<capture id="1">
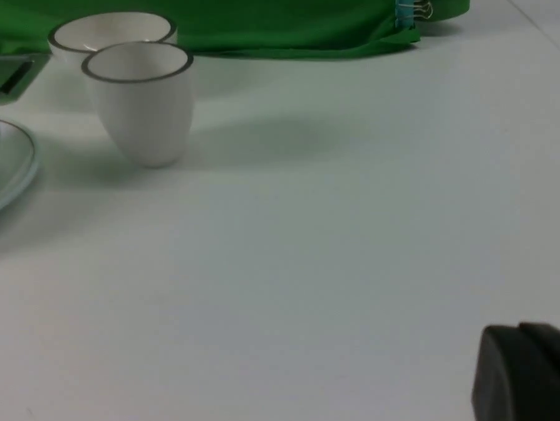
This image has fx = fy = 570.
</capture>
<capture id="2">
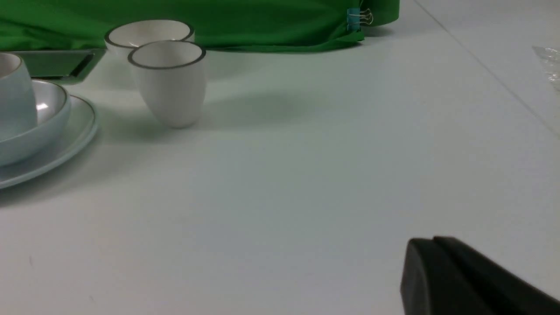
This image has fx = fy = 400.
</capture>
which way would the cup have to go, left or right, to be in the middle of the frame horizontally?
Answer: Right
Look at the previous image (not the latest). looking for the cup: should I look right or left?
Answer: Left
